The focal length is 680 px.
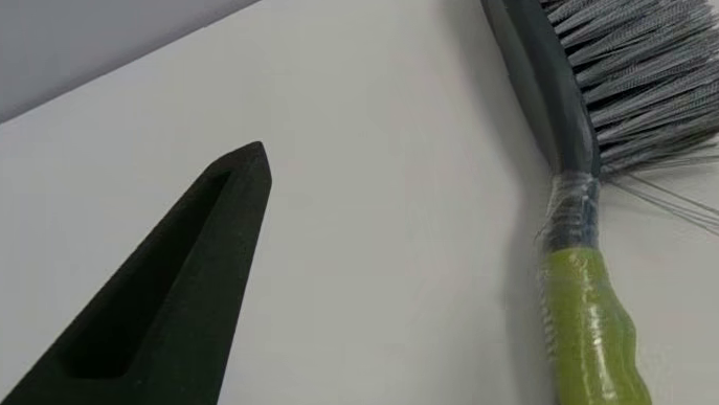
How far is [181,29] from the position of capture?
1.154 feet

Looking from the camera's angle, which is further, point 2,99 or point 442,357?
point 2,99

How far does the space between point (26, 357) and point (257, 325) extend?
0.288ft

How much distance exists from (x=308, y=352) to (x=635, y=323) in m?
0.120

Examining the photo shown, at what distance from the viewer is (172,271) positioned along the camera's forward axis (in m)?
0.097

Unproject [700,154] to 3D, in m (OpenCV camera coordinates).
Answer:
(0.141, -0.020, 0.260)

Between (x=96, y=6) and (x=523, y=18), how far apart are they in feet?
0.621

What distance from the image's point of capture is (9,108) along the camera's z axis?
1.116 ft

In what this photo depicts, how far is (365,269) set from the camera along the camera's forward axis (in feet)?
0.879

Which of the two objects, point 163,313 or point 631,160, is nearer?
point 163,313

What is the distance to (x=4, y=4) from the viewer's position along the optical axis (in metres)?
0.300

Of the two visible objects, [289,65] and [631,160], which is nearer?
[631,160]

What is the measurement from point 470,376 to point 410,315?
0.107ft

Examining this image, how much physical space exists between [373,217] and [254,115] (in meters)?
0.081

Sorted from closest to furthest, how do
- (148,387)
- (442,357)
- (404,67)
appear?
(148,387) < (442,357) < (404,67)

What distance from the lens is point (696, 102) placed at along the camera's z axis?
233mm

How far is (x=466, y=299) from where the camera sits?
0.252 m

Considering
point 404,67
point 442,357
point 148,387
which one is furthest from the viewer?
point 404,67

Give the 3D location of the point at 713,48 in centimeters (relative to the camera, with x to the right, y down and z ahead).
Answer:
(13.5, -5.9, 23.8)

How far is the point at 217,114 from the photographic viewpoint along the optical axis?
326mm

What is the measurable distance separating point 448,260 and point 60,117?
199 mm

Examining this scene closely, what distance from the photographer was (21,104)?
1.122 ft

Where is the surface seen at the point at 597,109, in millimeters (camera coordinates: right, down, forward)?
(92, -36, 250)
